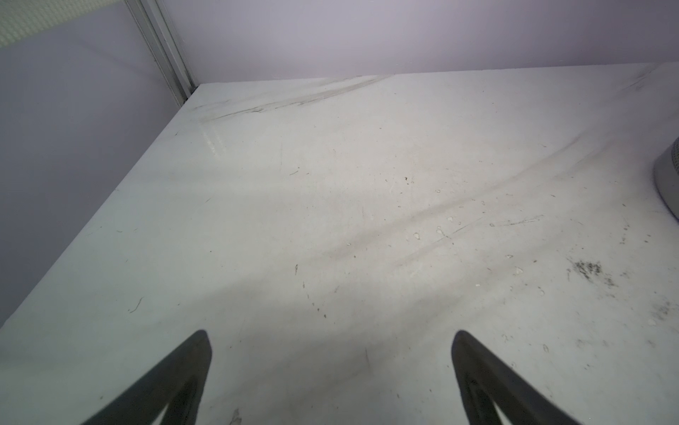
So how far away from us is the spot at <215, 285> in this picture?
6.9 inches

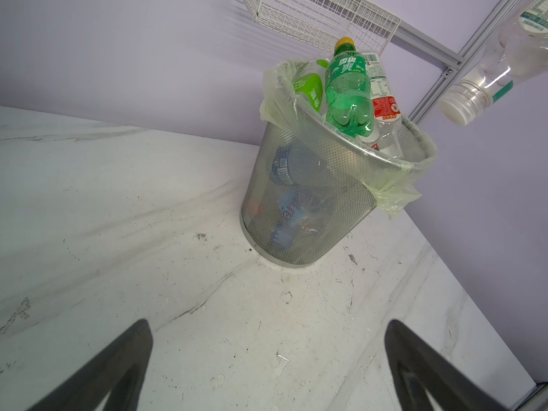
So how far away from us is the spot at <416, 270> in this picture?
24.7 inches

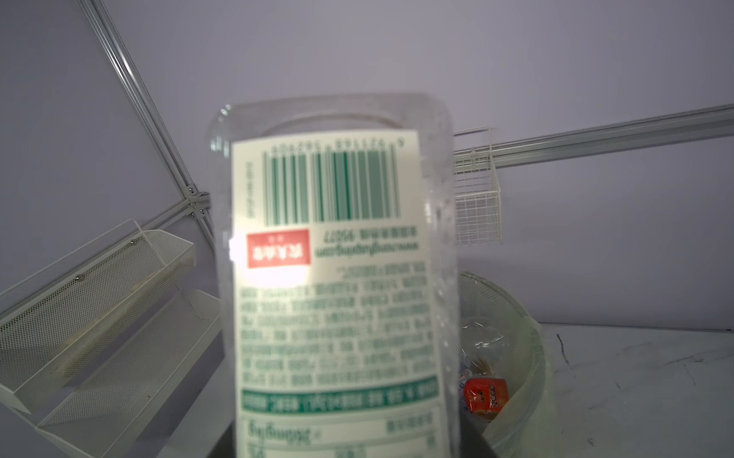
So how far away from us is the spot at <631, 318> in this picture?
24.9 inches

